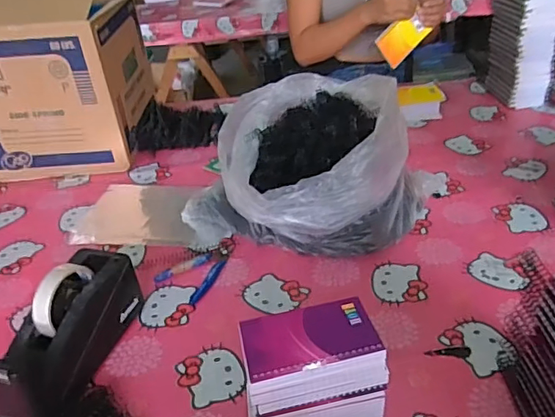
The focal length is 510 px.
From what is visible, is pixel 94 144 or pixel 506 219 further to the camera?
pixel 94 144

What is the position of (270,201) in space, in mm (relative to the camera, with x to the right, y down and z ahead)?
(-9, -10, 709)

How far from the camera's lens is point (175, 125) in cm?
113.9

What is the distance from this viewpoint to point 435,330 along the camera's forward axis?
2.055 ft

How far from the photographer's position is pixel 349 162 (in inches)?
26.70

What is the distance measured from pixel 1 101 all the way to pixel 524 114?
1092 millimetres

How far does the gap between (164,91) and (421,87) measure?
1.56 m

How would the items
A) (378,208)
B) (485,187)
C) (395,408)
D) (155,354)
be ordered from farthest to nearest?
(485,187)
(378,208)
(155,354)
(395,408)

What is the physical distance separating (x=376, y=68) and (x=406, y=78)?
104 mm

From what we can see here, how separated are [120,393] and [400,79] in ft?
3.59

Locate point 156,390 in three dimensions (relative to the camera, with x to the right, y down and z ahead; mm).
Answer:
(-139, 209, 591)

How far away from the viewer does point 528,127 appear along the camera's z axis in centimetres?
107.6

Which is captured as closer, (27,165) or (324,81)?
(324,81)

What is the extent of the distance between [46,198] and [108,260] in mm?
414

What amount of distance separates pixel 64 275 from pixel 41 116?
1.657 ft

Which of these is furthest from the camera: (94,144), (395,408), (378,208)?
(94,144)

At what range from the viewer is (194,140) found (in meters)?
1.11

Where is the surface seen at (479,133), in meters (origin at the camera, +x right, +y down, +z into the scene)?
(0.435, -0.162, 1.073)

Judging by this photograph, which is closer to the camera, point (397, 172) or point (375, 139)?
point (375, 139)

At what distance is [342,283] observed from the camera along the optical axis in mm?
713

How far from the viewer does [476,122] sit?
112.1cm

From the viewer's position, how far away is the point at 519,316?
1.623 feet

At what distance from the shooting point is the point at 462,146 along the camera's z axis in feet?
3.34
